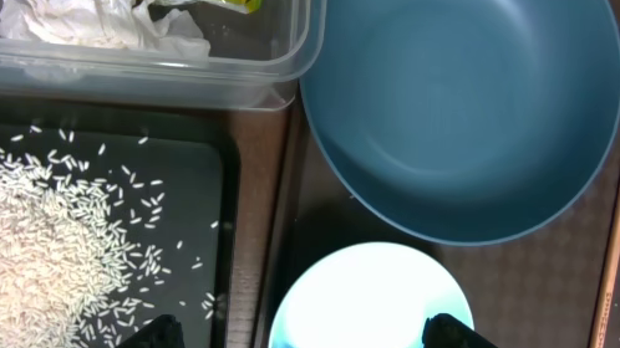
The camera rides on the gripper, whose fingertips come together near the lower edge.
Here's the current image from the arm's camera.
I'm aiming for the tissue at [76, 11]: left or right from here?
Hmm, left.
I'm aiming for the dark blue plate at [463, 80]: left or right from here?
Hmm, right.
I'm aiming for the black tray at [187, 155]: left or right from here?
Hmm, left.
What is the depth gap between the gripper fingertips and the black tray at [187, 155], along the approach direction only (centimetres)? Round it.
The black tray at [187, 155]: 17 centimetres.
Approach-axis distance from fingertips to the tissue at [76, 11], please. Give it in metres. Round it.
0.16 metres forward.
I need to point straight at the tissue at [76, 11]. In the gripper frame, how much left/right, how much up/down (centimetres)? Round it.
Move 12 centimetres left and 7 centimetres up.
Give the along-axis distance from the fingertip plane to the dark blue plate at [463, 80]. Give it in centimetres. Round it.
22 centimetres forward.
